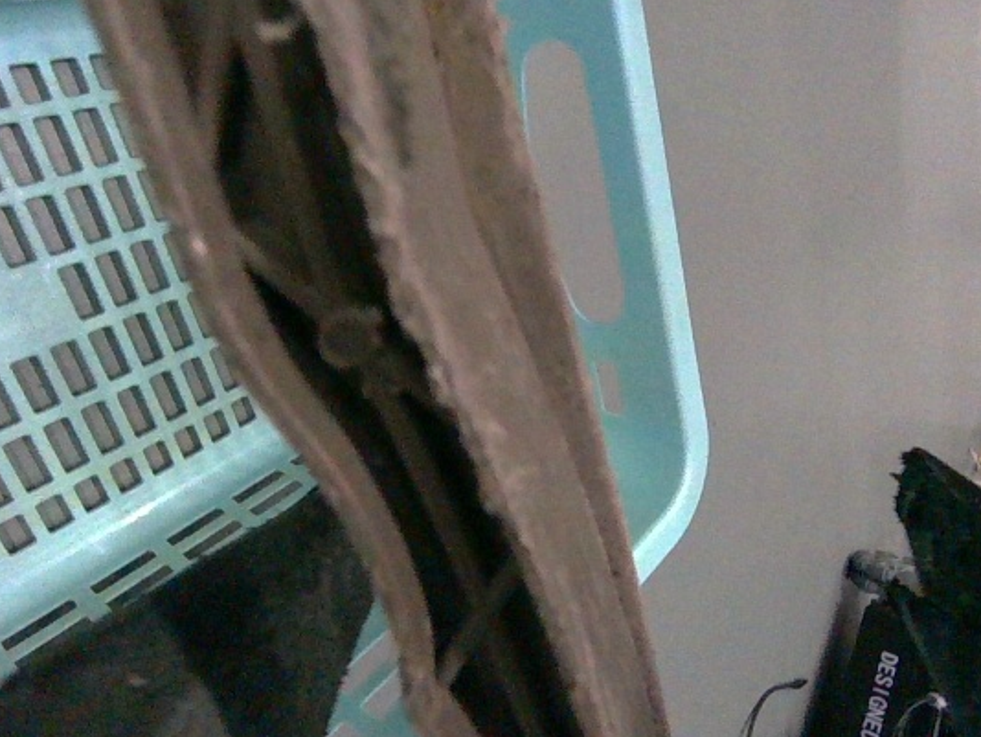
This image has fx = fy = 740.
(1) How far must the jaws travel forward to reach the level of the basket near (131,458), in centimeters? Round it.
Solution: Around 16 centimeters.
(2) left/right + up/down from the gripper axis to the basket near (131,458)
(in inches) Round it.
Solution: 8 inches left, 5 inches down.
